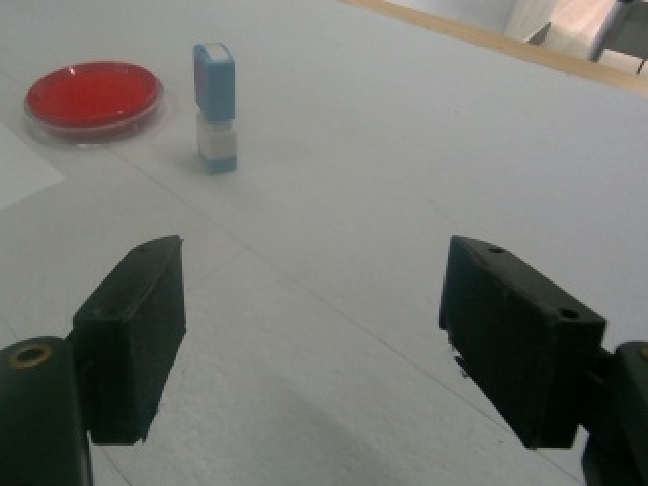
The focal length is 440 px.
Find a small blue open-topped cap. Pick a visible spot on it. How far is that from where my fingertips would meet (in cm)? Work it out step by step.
Where the fingertips would meet: at (308, 276), depth ≈ 11.2 cm
Small blue open-topped cap: at (213, 59), depth ≈ 19.2 cm
Ahead = object depth − fingertip depth = 19.2 − 11.2 = 8.0 cm
Right of the fingertips ≈ -3.5 cm
Down from the fingertips ≈ -8.9 cm
Straight-line distance = √(ahead² + right² + down²) = √(8.0² + (-3.5)² + (-8.9)²) = 12.5 cm
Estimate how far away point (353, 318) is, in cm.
17.2
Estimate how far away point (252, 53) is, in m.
0.340
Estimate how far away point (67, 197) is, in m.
0.218
